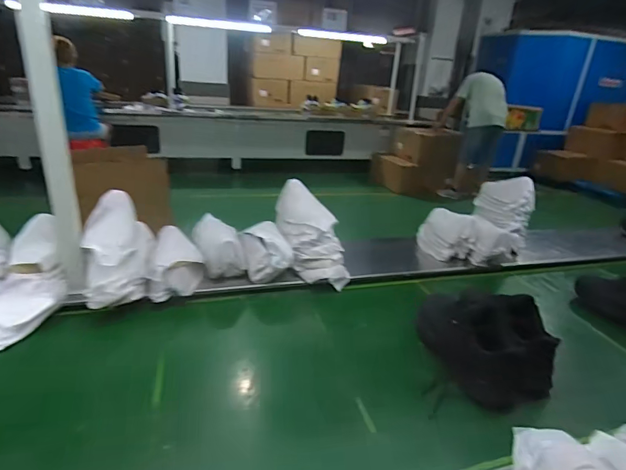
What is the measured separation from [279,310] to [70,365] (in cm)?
48.7

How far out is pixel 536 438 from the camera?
0.541 meters

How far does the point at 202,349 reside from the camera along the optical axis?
93.6 cm

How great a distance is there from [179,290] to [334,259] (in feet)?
1.215

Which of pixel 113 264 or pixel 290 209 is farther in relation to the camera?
pixel 290 209

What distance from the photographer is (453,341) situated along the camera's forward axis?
75.2 centimetres

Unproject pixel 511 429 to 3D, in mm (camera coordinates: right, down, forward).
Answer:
(300, 295, 595)

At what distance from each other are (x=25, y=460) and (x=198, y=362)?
383 millimetres

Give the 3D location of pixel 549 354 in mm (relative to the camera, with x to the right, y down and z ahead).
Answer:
(405, 204, 675)

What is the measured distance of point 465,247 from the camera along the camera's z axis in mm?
1119

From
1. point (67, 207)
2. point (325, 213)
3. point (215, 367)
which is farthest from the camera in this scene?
point (325, 213)

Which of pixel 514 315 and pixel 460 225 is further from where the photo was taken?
pixel 460 225

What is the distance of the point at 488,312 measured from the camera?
2.291 feet

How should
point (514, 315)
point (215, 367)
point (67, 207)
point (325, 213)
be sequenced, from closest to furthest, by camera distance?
point (514, 315), point (67, 207), point (215, 367), point (325, 213)

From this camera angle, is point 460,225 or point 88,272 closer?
point 88,272

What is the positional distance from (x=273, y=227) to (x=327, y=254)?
6.82 inches

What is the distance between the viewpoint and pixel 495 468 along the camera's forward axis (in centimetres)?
55.3

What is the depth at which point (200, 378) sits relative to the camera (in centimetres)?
94.2

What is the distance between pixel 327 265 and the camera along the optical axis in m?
0.943

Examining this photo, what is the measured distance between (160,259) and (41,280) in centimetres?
24.7

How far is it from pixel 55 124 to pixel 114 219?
0.745 ft

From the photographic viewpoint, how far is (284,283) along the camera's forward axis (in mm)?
1002

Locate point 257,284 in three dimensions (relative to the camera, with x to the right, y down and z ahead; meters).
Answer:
(-0.140, 0.125, 0.996)
